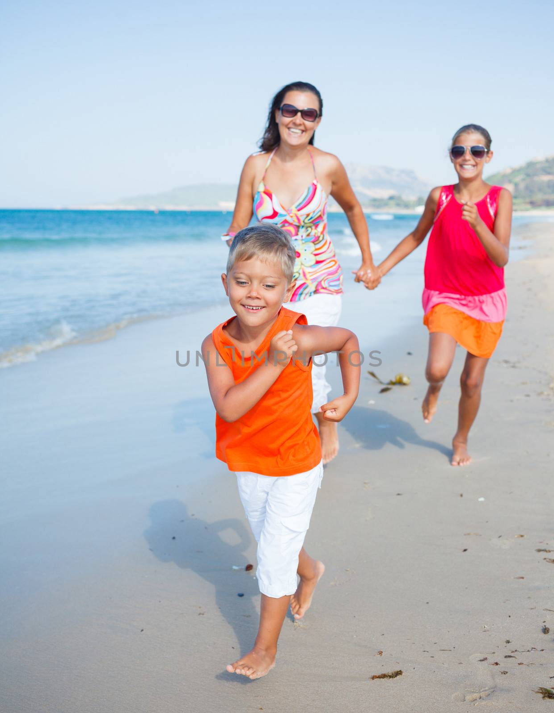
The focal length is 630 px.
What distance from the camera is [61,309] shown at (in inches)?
391

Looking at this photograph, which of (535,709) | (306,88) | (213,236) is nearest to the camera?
(535,709)

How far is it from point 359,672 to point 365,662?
0.17 ft

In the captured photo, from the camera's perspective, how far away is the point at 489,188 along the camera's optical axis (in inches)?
160

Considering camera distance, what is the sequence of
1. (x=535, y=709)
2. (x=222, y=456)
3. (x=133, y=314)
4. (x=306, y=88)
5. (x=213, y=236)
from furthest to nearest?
(x=213, y=236) > (x=133, y=314) > (x=306, y=88) > (x=222, y=456) > (x=535, y=709)

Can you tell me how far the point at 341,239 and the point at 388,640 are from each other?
32.1m

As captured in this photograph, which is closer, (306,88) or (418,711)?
(418,711)

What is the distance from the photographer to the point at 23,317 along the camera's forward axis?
363 inches

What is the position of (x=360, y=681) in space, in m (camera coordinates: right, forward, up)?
(0.29, 2.18, -1.12)

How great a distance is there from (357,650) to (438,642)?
0.30 meters

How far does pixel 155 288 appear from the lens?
42.0 feet

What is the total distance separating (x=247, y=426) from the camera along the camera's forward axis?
2.28 m

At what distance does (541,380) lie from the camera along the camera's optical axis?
555 centimetres

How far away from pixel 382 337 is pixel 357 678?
5769 millimetres

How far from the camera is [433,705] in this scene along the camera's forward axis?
6.67ft

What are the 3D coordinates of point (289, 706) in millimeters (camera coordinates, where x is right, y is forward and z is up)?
(43, 2114, -1171)

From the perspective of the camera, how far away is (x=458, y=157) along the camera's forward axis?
13.4ft

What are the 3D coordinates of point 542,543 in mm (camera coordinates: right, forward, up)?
(1260, 3004, -889)

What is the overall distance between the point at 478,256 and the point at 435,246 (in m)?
0.31

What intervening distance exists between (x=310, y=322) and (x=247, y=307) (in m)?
1.66

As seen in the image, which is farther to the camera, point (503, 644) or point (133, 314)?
point (133, 314)

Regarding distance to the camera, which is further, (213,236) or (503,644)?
(213,236)

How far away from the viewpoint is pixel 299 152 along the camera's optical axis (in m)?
3.91
